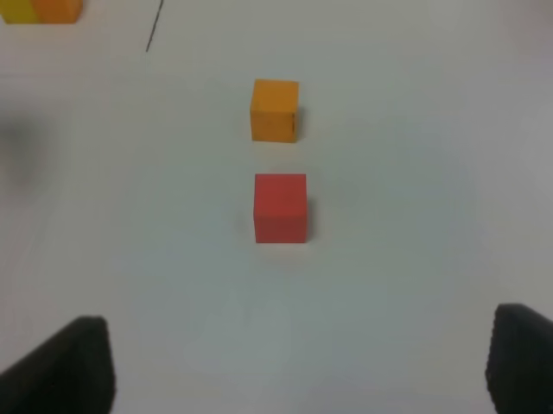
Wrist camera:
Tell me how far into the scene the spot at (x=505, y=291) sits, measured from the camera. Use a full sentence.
From where the picture was taken, the spot at (x=505, y=291) is about 39.3 centimetres away.
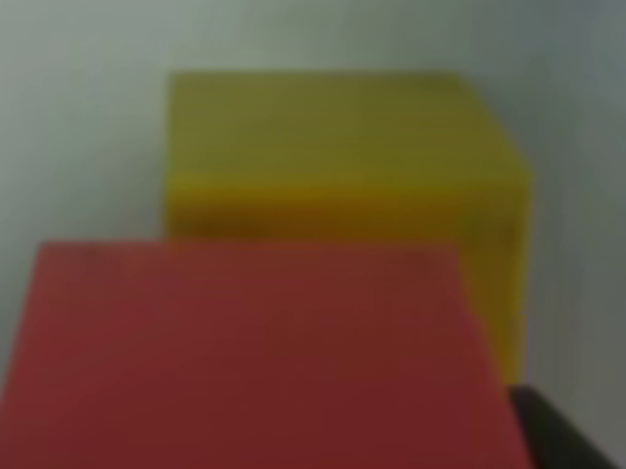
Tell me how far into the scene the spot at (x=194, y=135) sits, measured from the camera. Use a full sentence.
From where the picture was taken, the spot at (x=194, y=135) is about 15.5 centimetres away.
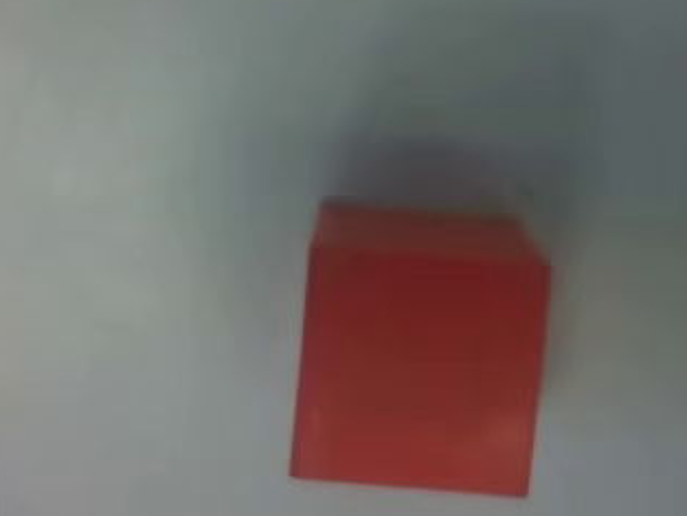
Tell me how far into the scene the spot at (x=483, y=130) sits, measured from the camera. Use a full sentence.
From where the picture was taken, the spot at (x=483, y=130) is about 24.6 centimetres away.
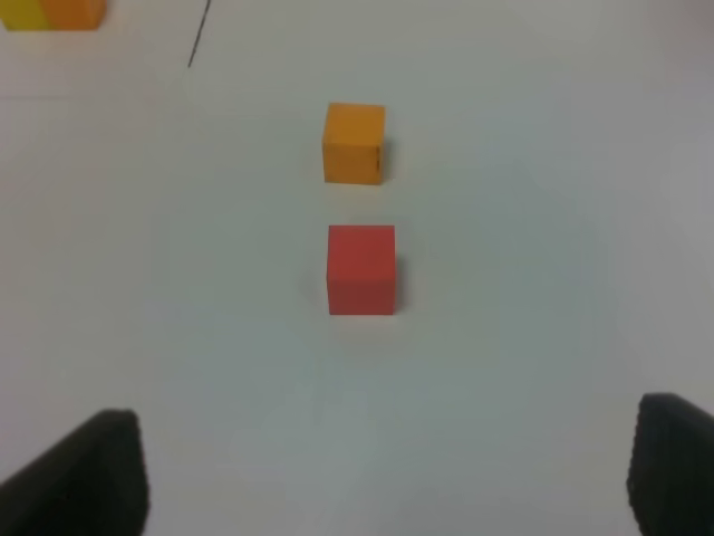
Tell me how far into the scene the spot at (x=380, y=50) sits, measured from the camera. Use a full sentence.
From where the picture was taken, the spot at (x=380, y=50) is about 58.7 centimetres away.
